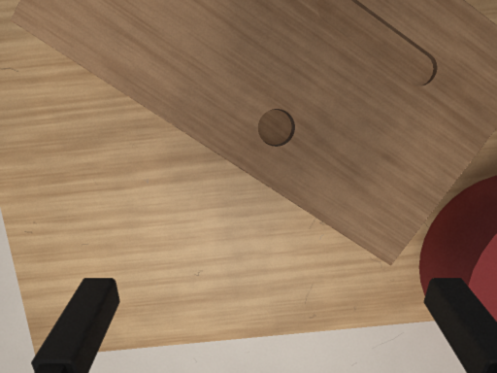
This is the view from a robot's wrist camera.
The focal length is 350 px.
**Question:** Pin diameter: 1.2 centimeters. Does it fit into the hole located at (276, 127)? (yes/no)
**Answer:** yes

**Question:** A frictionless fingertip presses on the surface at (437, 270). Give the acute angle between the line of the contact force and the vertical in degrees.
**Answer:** 90

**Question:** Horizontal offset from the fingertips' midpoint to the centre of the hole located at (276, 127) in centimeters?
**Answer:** 4.7

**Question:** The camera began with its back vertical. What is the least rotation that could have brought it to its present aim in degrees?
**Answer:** 79

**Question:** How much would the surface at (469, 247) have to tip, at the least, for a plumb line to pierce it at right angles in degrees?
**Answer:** 90

